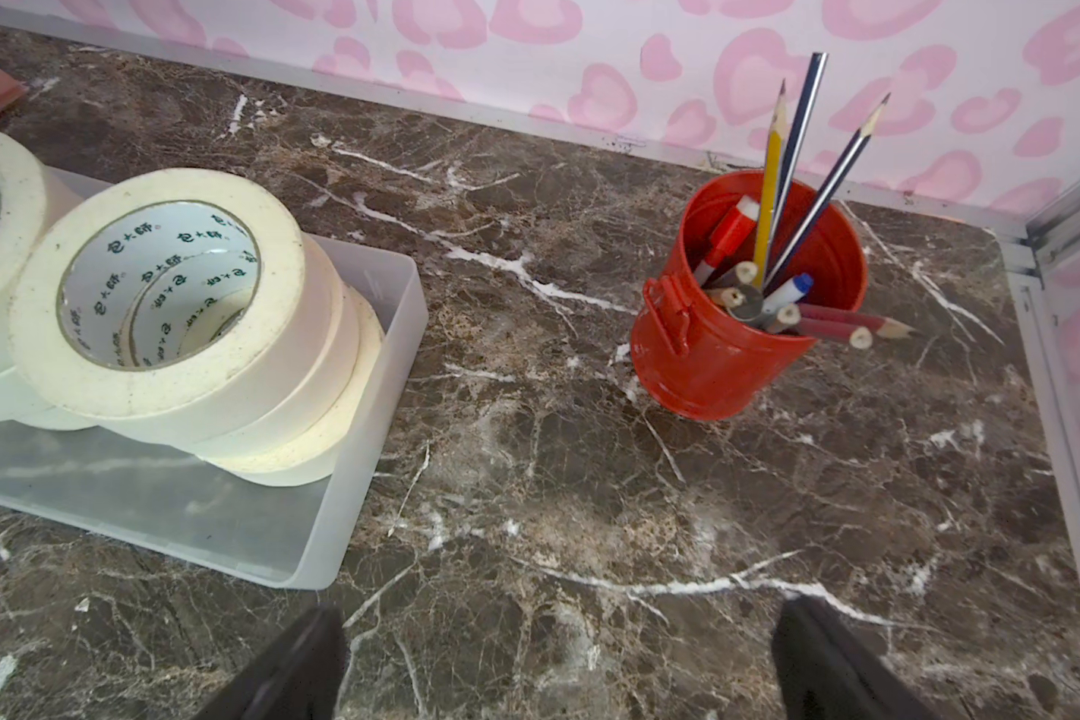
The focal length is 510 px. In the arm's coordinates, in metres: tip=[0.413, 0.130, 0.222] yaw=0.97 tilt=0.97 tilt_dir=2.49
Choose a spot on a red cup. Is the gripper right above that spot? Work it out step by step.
Red cup: pixel (706, 361)
Spot straight below the gripper: (524, 644)
Error right in the picture ≈ 0.090 m
Error up in the picture ≈ 0.122 m
Picture right, in the arm's axes = (cos(yaw), sin(yaw)) = (cos(0.97), sin(0.97)) = (0.565, 0.825)
Picture up, in the arm's axes = (-sin(yaw), cos(yaw)) = (-0.825, 0.565)
Move = error right · picture right + error up · picture up = 0.090 · (0.565, 0.825) + 0.122 · (-0.825, 0.565) = (-0.050, 0.143) m
New position = tip + move = (0.413, 0.130) + (-0.050, 0.143) = (0.363, 0.273) m
Distance to move = √((-0.050)² + 0.143²) = 0.151 m
Lined up (within 0.02 m)? 0.151 ≥ 0.02, so no
